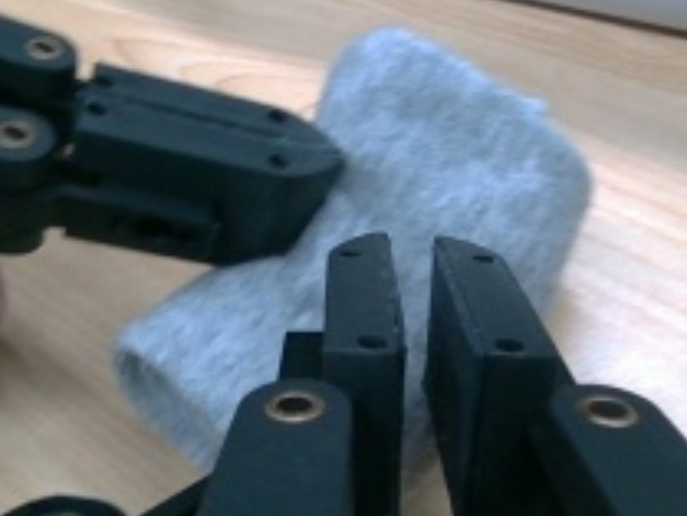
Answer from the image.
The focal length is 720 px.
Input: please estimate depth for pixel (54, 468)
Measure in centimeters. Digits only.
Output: 14
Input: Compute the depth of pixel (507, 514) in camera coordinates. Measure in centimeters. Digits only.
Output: 7
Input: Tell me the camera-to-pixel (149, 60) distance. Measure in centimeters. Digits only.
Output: 21
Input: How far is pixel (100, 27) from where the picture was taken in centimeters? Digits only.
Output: 23
